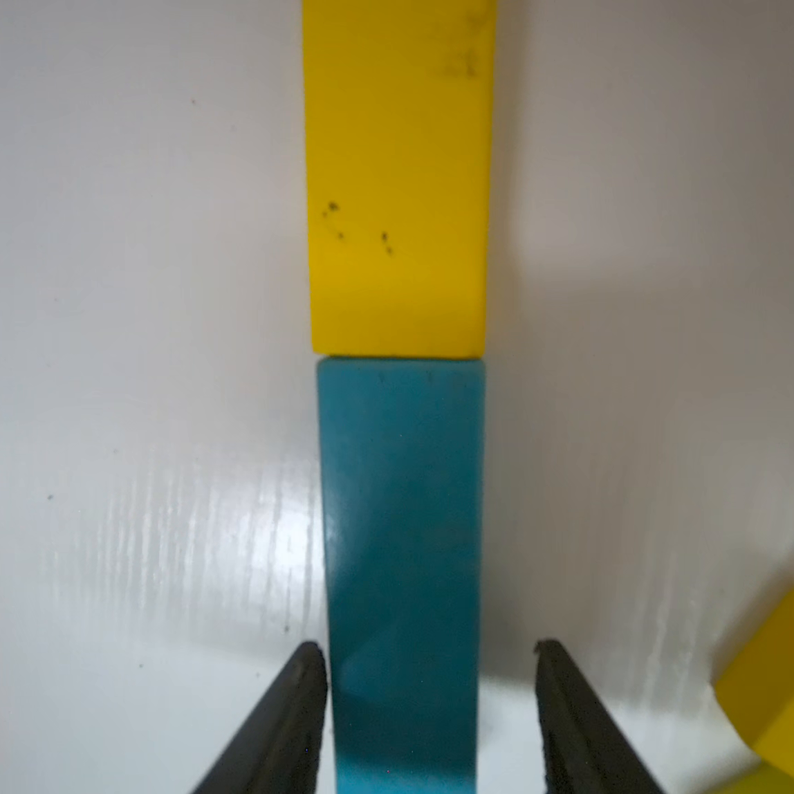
Question: Which is nearer the fingertip pads, the teal bar seen at <404, 503> or the yellow bar seen at <395, 180>?
Answer: teal bar

